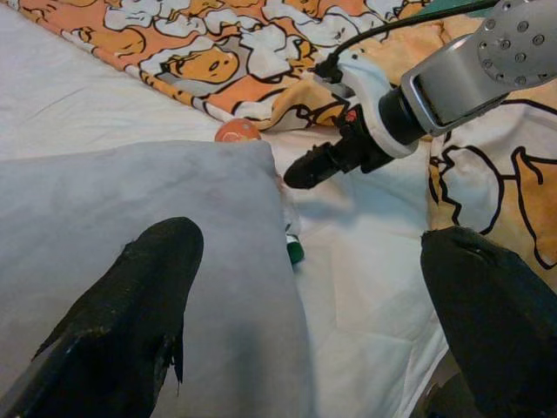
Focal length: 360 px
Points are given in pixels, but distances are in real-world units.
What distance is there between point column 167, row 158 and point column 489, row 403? Point column 489, row 403 lies at a distance from point column 167, row 158 of about 23.5 cm.
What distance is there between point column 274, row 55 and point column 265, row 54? Point column 265, row 54 lies at a distance from point column 274, row 55 of about 1.5 cm.
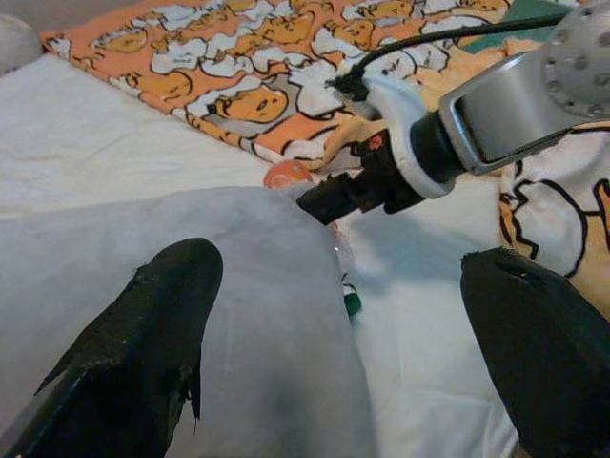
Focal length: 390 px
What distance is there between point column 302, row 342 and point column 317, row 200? Point column 317, row 200 lies at a distance from point column 302, row 342 of about 12.4 cm.
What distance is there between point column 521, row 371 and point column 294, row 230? Point column 294, row 230 lies at a distance from point column 521, row 371 of about 20.2 cm.
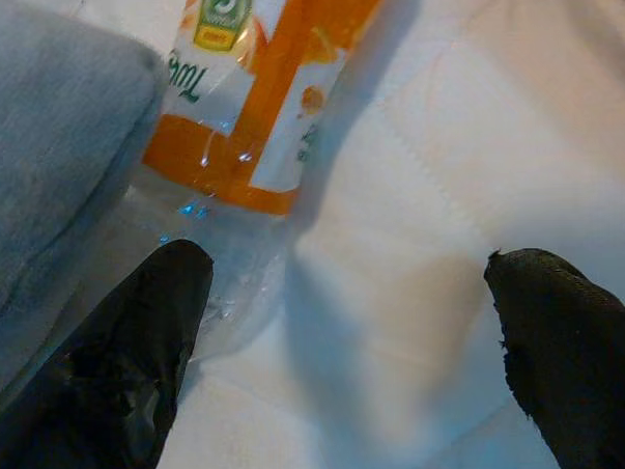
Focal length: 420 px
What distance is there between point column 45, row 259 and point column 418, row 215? Point column 418, row 215 lies at a distance from point column 45, row 259 of about 9.7 cm.
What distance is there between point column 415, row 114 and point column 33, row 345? Point column 33, row 345 lies at a distance from point column 415, row 114 of about 12.2 cm.
